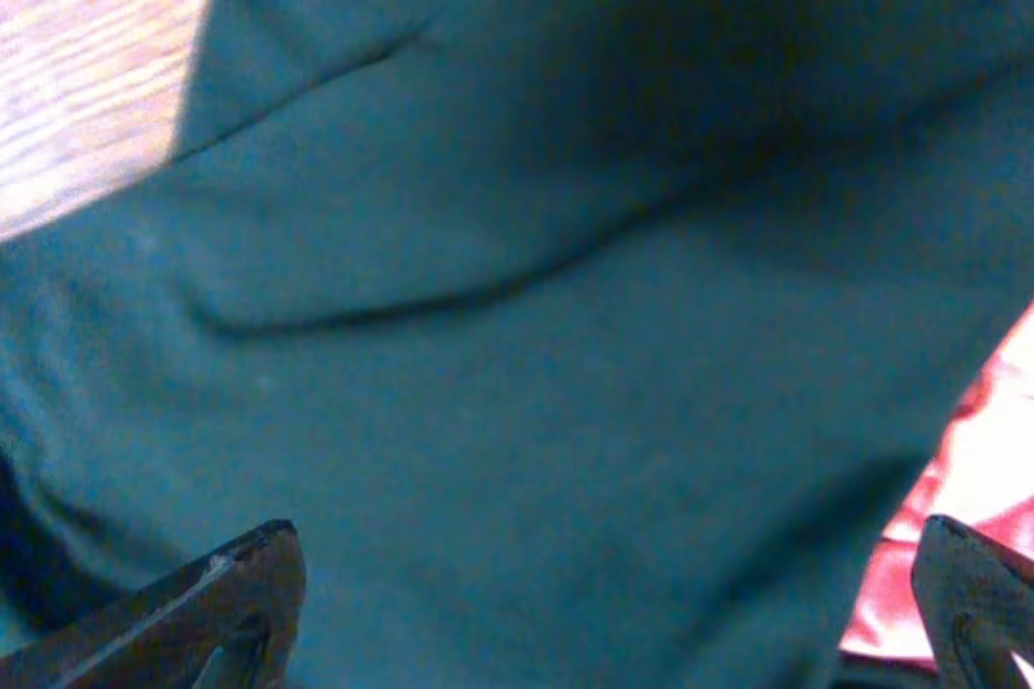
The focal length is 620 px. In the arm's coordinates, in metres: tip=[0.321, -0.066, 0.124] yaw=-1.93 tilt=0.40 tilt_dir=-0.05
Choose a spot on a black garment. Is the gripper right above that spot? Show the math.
Black garment: at (552, 295)
Spot straight below the gripper: (652, 418)
Gap right in the image ≈ -0.037 m
Gap up in the image ≈ 0.045 m
Image right, in the arm's axes = (cos(yaw), sin(yaw)) = (cos(-1.93), sin(-1.93)) = (-0.352, -0.936)
Image up, in the arm's axes = (-sin(yaw), cos(yaw)) = (0.936, -0.352)
Move = gap right · image right + gap up · image up = -0.037 · (-0.352, -0.936) + 0.045 · (0.936, -0.352) = (0.055, 0.019) m
Goal = tip + move = (0.321, -0.066) + (0.055, 0.019) = (0.376, -0.047) m
Length of the move = √(0.055² + 0.019²) = 0.058 m
Lined up (within 0.02 m)? 0.058 ≥ 0.02, so no
